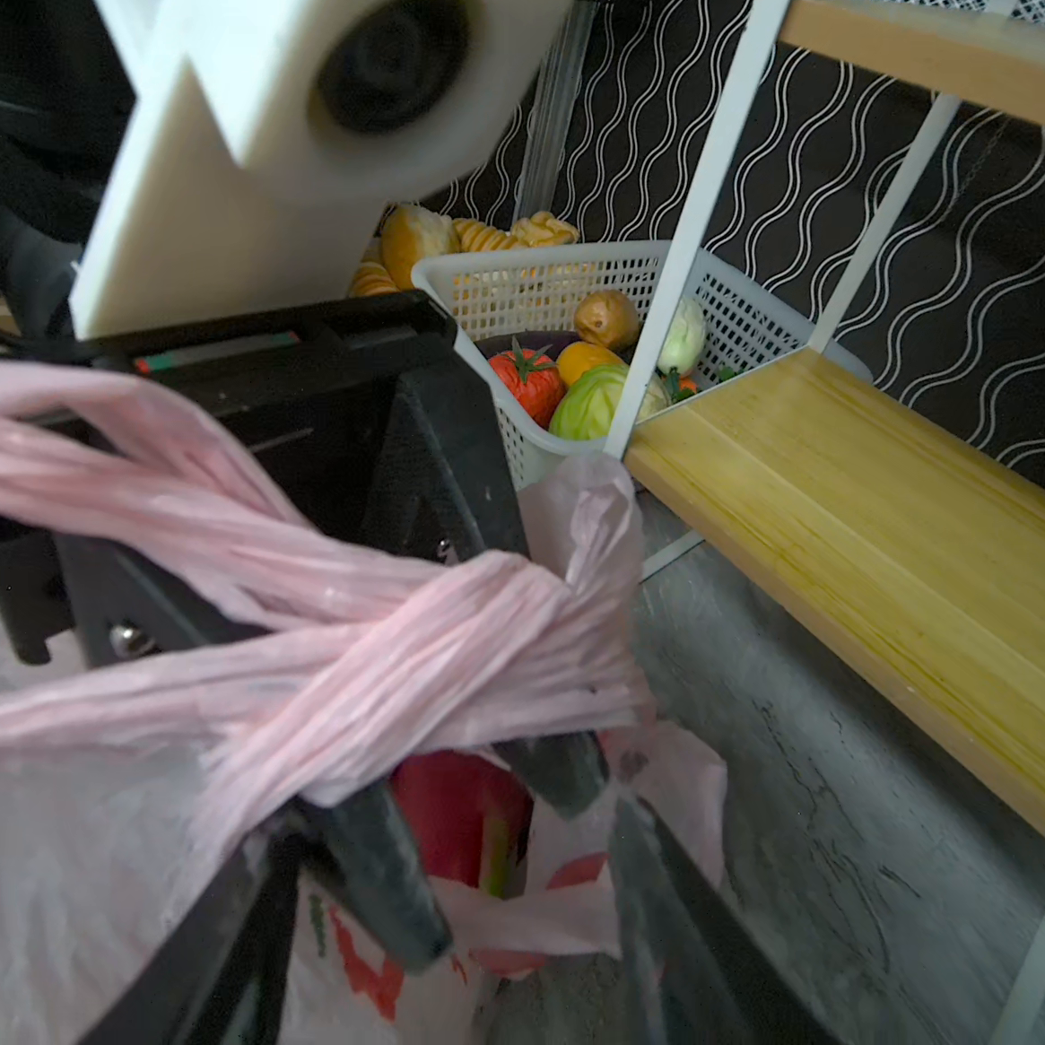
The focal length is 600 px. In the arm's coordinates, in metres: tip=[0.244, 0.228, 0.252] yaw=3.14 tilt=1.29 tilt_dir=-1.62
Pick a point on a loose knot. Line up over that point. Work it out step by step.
Loose knot: at (417, 660)
Spot straight below the gripper: (395, 962)
Gap right in the image: about -0.009 m, after correcting for the viewing angle (in raw pixels, the point is right of the landing spot)
Gap up in the image: about 0.012 m
Image right, in the arm's axes = (cos(yaw), sin(yaw)) = (cos(3.14), sin(3.14)) = (-1.000, 0.002)
Image up, in the arm's axes = (-sin(yaw), cos(yaw)) = (-0.002, -1.000)
Move = gap right * image right + gap up * image up = -0.009 * (-1.000, 0.002) + 0.012 * (-0.002, -1.000) = (0.009, -0.012) m
Goal = tip + move = (0.244, 0.228) + (0.009, -0.012) = (0.253, 0.216) m
Length of the move = sqrt(0.009^2 + (-0.012)^2) = 0.015 m
Lined up to begin with (within 0.02 m)? 0.015 < 0.02, so yes
